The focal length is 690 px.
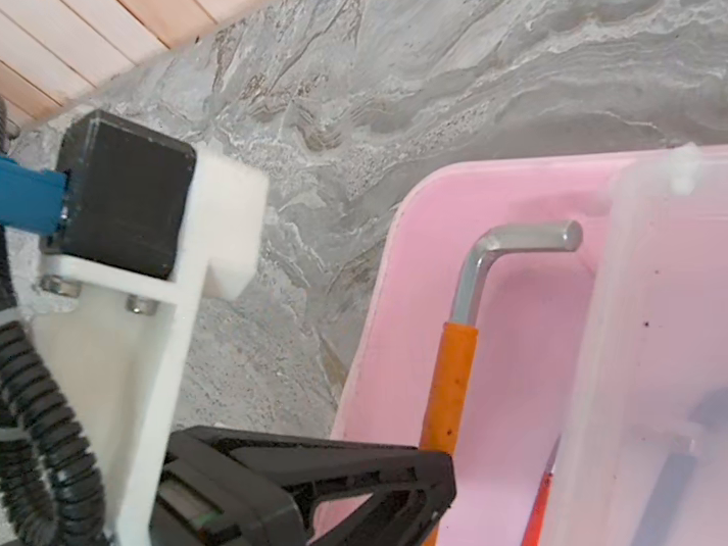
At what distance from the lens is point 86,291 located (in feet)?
0.493

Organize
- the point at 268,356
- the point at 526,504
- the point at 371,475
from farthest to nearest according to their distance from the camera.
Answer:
the point at 268,356, the point at 526,504, the point at 371,475

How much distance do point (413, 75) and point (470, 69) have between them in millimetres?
38

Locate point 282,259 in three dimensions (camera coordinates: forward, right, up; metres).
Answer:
(0.409, -0.052, 0.007)

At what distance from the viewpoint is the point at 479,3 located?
1.297ft

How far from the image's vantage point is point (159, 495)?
150 mm

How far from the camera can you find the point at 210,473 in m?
0.158

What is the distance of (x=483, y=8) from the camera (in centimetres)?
39.1

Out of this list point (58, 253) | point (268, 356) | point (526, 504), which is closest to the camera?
point (58, 253)

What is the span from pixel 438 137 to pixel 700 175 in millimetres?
200

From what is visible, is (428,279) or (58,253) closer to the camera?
(58,253)

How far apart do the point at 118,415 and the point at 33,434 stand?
0.023m

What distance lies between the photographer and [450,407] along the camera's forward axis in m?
0.220

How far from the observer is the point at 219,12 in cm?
59.2

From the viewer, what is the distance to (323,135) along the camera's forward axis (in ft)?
1.414

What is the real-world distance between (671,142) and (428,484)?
0.589 feet

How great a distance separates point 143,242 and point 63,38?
23.45 inches

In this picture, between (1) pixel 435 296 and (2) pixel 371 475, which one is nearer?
(2) pixel 371 475

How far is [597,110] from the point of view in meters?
0.325

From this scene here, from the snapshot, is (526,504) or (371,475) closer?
(371,475)

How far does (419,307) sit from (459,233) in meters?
0.032

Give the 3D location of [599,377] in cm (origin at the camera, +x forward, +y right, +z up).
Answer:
(17.7, 5.7, -2.5)

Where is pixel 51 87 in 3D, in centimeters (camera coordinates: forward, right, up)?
(70.8, -33.6, 18.4)
